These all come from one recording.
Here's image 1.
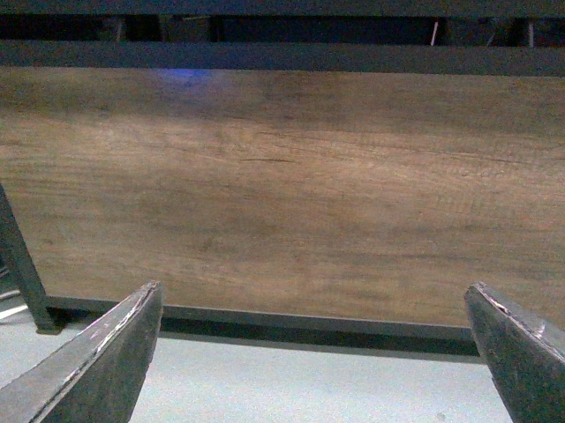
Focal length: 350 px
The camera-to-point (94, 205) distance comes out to 54 cm.
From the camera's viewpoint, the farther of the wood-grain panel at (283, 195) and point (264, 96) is the wood-grain panel at (283, 195).
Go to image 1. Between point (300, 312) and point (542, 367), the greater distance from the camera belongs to point (300, 312).
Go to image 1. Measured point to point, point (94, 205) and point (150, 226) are 9 cm apart.
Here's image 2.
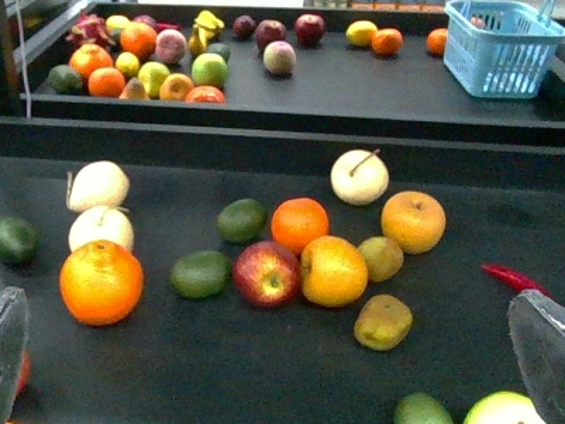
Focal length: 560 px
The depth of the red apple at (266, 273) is 68 cm.
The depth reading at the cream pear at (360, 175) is 89 cm.
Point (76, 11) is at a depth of 170 cm.
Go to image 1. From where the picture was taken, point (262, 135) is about 47 cm away.
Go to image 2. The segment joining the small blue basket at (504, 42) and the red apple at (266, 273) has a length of 97 cm.
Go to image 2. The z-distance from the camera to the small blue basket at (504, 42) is 134 cm.
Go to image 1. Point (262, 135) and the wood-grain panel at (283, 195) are 9 cm apart.
